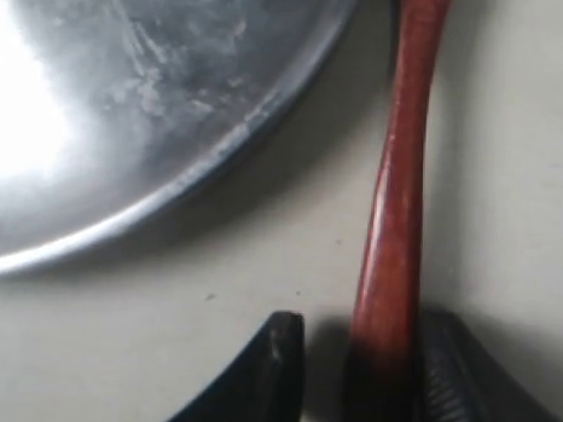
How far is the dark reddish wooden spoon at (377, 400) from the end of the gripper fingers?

approximately 0.9 cm

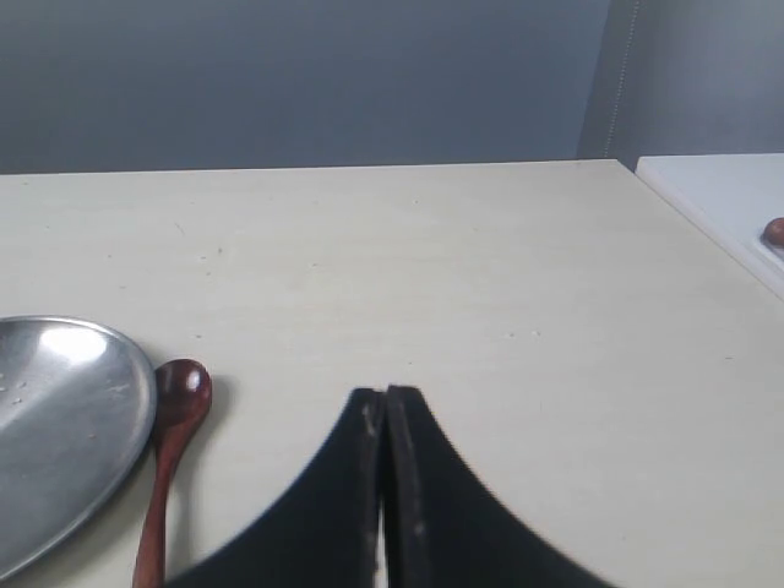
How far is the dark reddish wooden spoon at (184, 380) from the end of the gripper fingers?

approximately 27.2 cm

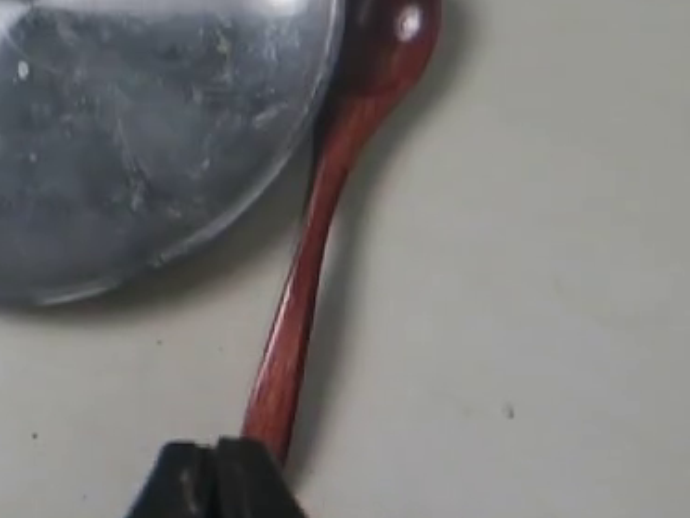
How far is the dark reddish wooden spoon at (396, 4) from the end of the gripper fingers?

approximately 20.3 cm

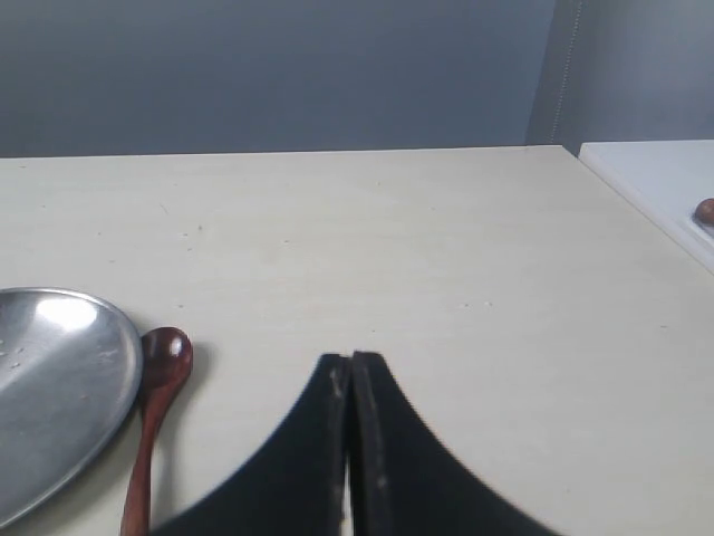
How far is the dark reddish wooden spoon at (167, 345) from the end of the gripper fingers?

approximately 27.3 cm

